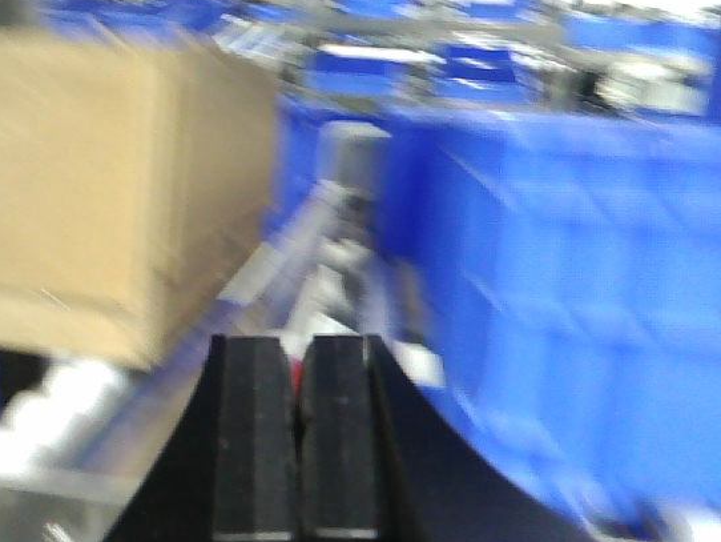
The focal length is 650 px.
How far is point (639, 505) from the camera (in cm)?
29.4
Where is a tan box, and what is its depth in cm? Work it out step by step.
Position in the image: (69, 189)
Edges: (51, 350), (74, 43)
Span in the image = sqrt((74 - 51)^2 + (350 - 43)^2) = 308 px
Actual span: about 18.4 cm
Distance from the camera = focal length * actual span / span in the image = 650 * 18.4 / 308 = 38.8 cm
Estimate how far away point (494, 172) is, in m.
0.302
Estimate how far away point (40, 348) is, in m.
0.403
